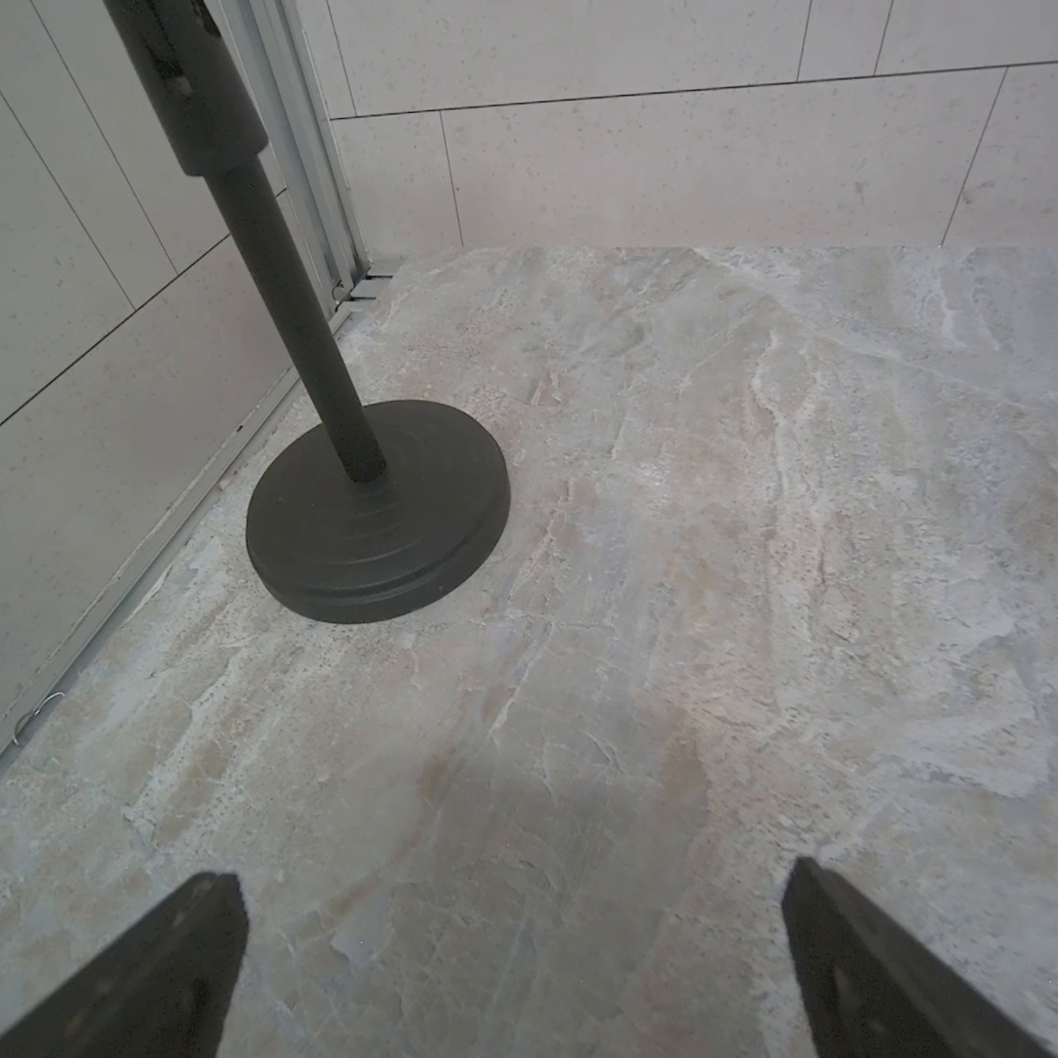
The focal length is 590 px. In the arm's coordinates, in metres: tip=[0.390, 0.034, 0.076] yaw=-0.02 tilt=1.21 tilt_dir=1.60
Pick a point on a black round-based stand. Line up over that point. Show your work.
Black round-based stand: pixel (380, 501)
Where the gripper would land: (554, 973)
Offset right in the picture ~ -0.061 m
Offset up in the picture ~ 0.145 m
Picture right, in the arm's axes = (cos(yaw), sin(yaw)) = (cos(-0.02), sin(-0.02)) = (1.000, -0.020)
Picture up, in the arm's axes = (-sin(yaw), cos(yaw)) = (0.020, 1.000)
Move = offset right * picture right + offset up * picture up = -0.061 * (1.000, -0.020) + 0.145 * (0.020, 1.000) = (-0.058, 0.146) m
Target = tip + move = (0.390, 0.034) + (-0.058, 0.146) = (0.332, 0.180) m
Distance to move = sqrt((-0.058)**2 + 0.146**2) = 0.157 m
Lined up before the move (within 0.02 m)? 0.157 >= 0.02, so no
